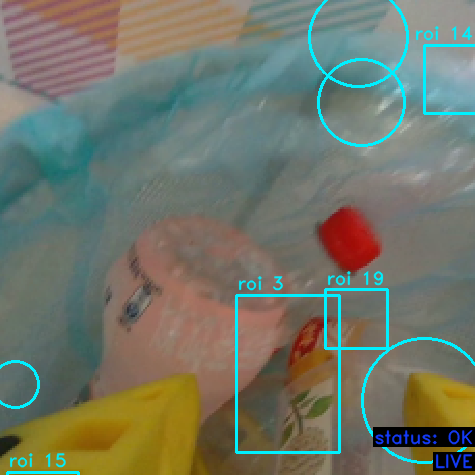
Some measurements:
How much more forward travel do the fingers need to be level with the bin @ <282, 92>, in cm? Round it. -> 5 centimetres
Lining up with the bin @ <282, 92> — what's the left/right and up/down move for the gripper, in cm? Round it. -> 1 centimetre left; 6 centimetres up
